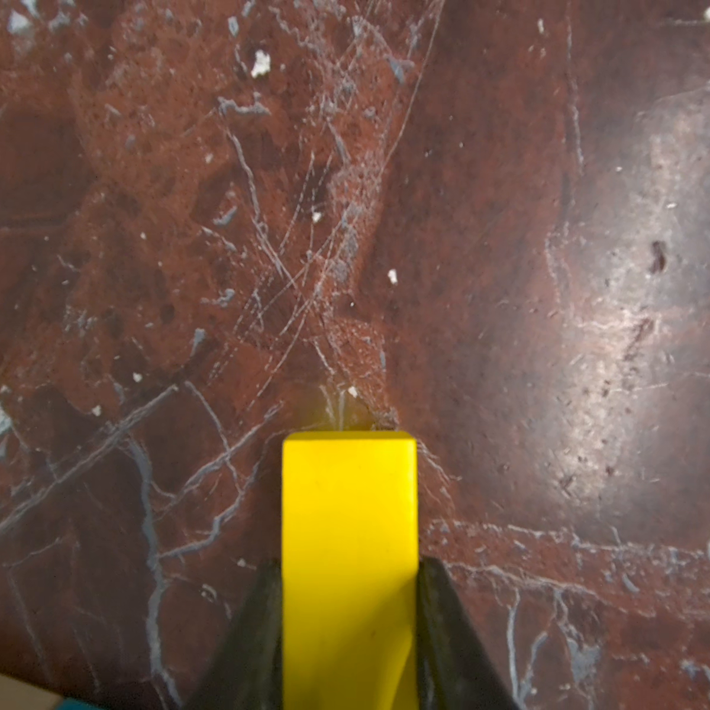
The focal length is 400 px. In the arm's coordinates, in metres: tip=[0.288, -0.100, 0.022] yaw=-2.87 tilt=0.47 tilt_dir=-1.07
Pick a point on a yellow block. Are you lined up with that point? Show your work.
Yellow block: at (349, 510)
Spot straight below the gripper: (355, 578)
Error right in the picture: about 0.000 m
Error up in the picture: about 0.019 m
Picture right, in the arm's axes = (cos(yaw), sin(yaw)) = (cos(-2.87), sin(-2.87)) = (-0.963, -0.268)
Picture up, in the arm's axes = (-sin(yaw), cos(yaw)) = (0.268, -0.963)
Move = error right * picture right + error up * picture up = 0.000 * (-0.963, -0.268) + 0.019 * (0.268, -0.963) = (0.005, -0.018) m
Goal = tip + move = (0.288, -0.100) + (0.005, -0.018) = (0.293, -0.118) m
Distance to move = sqrt(0.005^2 + (-0.018)^2) = 0.019 m
Lined up (within 0.02 m)? 0.019 < 0.02, so yes
